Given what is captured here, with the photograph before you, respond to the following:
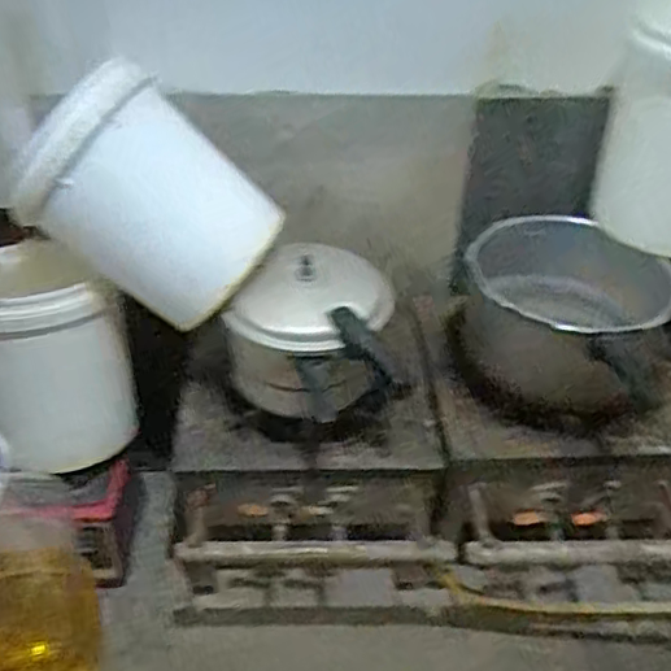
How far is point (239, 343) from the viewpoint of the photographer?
1.22 metres

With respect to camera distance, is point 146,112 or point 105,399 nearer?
point 146,112

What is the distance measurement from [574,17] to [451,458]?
89.8cm

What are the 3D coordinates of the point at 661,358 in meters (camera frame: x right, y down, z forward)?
(0.617, 0.045, 1.442)

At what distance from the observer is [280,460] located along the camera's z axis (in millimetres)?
1306

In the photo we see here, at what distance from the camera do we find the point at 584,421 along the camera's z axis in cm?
124.6

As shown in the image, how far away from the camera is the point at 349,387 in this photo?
1.28 m

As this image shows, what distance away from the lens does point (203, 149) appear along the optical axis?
3.915 ft

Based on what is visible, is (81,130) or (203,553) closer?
(81,130)

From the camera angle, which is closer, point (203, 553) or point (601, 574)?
point (203, 553)

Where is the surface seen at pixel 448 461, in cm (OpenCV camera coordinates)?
(19.1, 21.3, 127.9)

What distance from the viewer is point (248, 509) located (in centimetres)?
127.4

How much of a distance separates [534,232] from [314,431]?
543 millimetres

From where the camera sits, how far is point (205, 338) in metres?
1.28

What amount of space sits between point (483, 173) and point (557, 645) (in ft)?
3.05

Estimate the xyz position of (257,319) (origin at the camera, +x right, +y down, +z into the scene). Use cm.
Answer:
(-12.3, -2.4, 118.6)

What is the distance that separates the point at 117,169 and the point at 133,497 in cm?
61.0

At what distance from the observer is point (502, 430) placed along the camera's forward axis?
1276 mm

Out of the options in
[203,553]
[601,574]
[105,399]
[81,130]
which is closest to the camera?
[81,130]

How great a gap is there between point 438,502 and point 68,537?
0.68 metres

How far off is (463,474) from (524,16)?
872 millimetres

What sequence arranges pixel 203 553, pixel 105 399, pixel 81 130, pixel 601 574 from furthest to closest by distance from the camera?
1. pixel 601 574
2. pixel 105 399
3. pixel 203 553
4. pixel 81 130

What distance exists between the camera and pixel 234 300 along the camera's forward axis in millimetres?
1205
